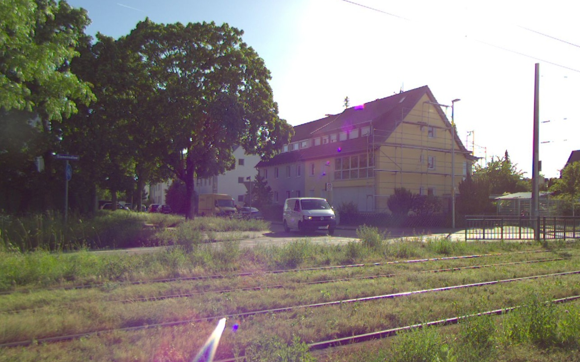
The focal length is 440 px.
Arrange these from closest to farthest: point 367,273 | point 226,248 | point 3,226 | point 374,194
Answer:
point 367,273 < point 226,248 < point 3,226 < point 374,194

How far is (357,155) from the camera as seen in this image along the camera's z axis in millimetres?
39896

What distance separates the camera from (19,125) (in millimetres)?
23629

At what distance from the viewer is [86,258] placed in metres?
8.93

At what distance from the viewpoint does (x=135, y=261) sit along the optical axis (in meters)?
8.76

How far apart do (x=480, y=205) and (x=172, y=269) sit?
3416cm

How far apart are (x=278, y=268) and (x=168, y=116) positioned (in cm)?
1595

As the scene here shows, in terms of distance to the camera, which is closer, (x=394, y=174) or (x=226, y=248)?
(x=226, y=248)

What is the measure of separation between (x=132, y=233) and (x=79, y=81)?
7562 mm

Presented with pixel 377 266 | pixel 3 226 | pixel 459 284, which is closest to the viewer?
pixel 459 284

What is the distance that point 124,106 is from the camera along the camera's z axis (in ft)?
72.1

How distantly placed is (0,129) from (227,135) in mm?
10066

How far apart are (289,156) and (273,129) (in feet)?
66.3

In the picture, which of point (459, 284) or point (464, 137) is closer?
point (459, 284)

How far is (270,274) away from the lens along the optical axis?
8.38 meters

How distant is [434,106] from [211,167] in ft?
82.1

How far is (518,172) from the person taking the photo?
207 ft

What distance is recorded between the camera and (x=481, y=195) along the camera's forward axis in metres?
37.1

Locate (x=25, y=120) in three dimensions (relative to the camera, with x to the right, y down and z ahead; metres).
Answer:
(-12.67, -2.76, 21.88)

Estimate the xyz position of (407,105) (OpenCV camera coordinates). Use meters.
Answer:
(10.29, -6.32, 38.51)

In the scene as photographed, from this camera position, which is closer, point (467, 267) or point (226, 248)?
point (467, 267)

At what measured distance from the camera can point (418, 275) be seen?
26.7ft

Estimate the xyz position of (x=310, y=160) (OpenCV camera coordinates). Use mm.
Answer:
(2228, -2109, 46526)
